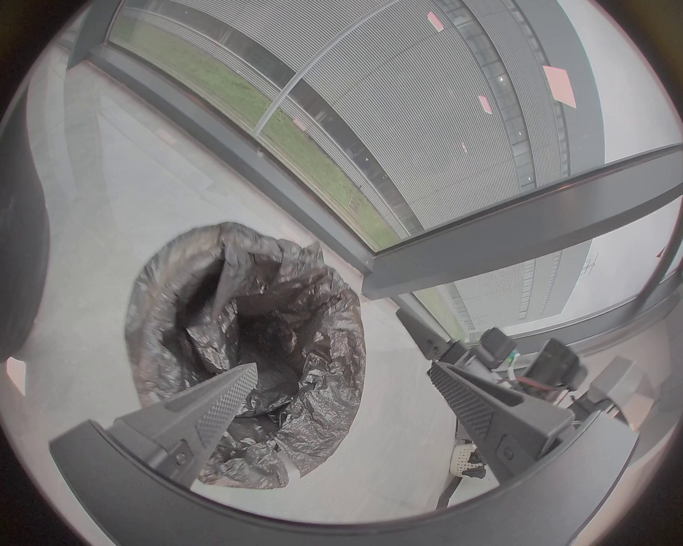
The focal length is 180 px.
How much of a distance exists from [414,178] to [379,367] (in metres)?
0.636

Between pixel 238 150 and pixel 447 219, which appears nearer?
pixel 238 150

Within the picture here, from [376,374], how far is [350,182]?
25.28 inches

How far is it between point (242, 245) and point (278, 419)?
210mm

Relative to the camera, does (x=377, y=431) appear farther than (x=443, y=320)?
No

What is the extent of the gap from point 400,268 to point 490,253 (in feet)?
0.880

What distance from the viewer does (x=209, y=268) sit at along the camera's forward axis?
0.402 ft

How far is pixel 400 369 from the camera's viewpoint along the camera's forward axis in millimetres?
745

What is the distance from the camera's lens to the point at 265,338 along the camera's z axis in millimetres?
276

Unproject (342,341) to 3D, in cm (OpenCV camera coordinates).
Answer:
(0.1, 8.0, 21.5)

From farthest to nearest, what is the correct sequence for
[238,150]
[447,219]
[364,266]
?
[364,266], [447,219], [238,150]

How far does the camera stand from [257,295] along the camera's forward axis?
7.56 inches

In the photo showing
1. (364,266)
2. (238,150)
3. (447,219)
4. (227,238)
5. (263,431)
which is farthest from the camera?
(364,266)

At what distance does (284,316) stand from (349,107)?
452 mm

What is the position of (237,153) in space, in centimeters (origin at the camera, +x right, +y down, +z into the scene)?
(-25.0, -29.2, 35.8)

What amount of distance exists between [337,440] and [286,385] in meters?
0.104

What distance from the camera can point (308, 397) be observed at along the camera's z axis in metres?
0.177

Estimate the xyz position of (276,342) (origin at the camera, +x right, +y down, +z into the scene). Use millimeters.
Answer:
(-103, 109, 278)

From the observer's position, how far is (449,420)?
1109 millimetres

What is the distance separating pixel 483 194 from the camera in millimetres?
416

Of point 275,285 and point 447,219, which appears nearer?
point 275,285

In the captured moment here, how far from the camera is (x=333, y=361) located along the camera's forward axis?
21.7cm

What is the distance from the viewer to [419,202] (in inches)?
19.31
